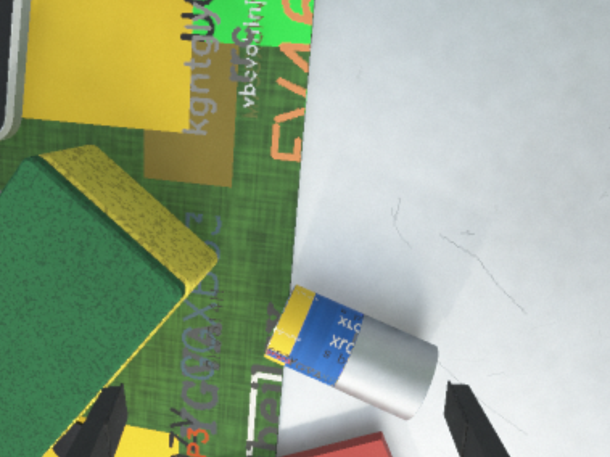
Q1. What's the camera depth reading for the battery at (353,353)? Give it in centimetres. Digits only.
A1. 18.1

Q2. Let me know the depth of the sponge at (50,301). Give it in centimetres. Digits only.
A2. 17.6

Q3. Camera distance of the spot at (285,200)? Give it in centimetres. Digits only.
A3. 19.9

Q4. distance camera the spot at (155,390)
Give it in centimetres. Digits only.
A4. 22.4

